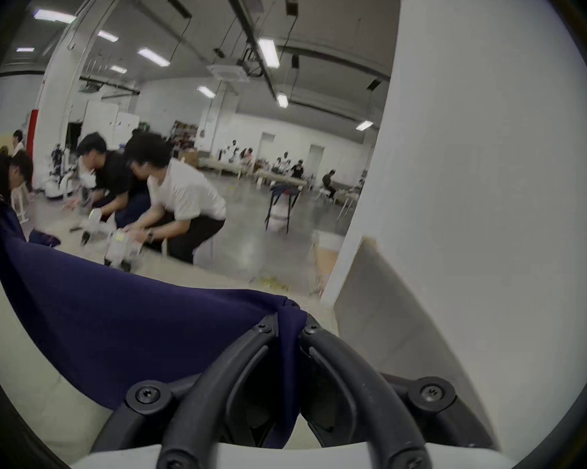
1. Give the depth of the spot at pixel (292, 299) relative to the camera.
2.9 ft, roughly.
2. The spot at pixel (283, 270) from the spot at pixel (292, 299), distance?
Straight line: 3.8 ft.
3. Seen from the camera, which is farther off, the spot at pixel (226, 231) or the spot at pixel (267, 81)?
The spot at pixel (267, 81) is deeper.
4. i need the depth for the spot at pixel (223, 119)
Around 21.7 ft.
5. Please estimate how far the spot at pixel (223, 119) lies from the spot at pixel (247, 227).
20.3 ft
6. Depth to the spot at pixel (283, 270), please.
Somewhere near 6.8 ft.
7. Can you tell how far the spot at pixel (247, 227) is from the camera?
10.0 ft.
